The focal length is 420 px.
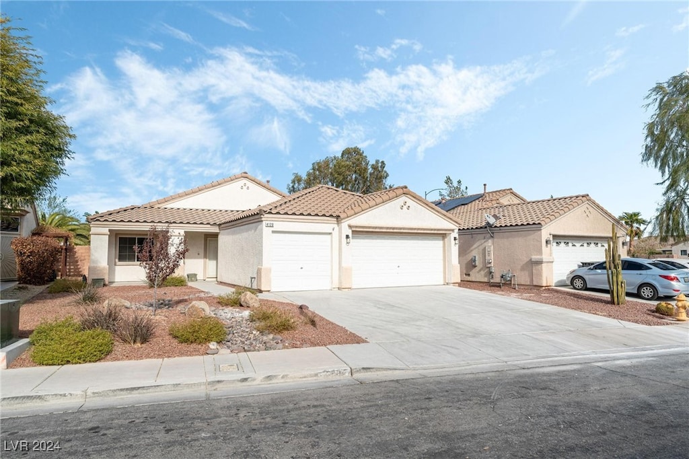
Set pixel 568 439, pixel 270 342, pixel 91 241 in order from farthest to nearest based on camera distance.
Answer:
pixel 91 241
pixel 270 342
pixel 568 439

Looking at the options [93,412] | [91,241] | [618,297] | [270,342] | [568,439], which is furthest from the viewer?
[91,241]

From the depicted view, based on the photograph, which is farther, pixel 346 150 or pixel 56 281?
pixel 346 150

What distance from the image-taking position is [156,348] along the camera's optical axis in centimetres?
806

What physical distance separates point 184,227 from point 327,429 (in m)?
17.4

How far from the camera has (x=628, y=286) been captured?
17.3 metres

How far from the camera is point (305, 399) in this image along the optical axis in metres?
5.91

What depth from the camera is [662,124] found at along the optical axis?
2272cm

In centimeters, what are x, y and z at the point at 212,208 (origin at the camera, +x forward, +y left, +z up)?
(2391, 753, 117)

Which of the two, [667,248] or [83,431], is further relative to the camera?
[667,248]

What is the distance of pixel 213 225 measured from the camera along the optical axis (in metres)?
21.0

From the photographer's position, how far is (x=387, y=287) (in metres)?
18.1

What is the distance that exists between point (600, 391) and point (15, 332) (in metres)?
10.1

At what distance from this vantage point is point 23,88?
1056 centimetres

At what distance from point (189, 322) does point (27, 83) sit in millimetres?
7846

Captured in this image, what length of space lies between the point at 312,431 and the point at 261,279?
37.0 feet

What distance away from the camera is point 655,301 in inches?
646

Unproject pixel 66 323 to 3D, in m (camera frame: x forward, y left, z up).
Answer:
(8.19, 5.41, -1.83)

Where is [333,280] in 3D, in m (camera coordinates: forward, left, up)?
(17.05, 0.45, -2.09)

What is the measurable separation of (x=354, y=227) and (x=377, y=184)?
22.7 meters

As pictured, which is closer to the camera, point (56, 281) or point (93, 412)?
point (93, 412)

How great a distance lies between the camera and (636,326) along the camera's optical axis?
465 inches

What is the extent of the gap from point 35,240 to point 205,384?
18.4 meters
